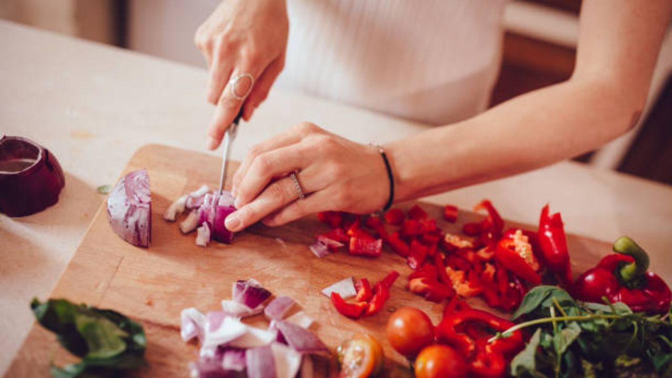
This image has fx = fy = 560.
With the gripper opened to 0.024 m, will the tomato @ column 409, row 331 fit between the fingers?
no
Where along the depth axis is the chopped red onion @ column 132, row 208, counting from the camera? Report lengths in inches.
19.1 in
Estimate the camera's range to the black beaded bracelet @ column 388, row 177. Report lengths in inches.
21.5 in
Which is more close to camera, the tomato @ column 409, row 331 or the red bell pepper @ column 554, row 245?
the tomato
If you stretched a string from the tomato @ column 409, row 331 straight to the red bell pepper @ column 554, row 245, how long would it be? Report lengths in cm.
19.0 cm
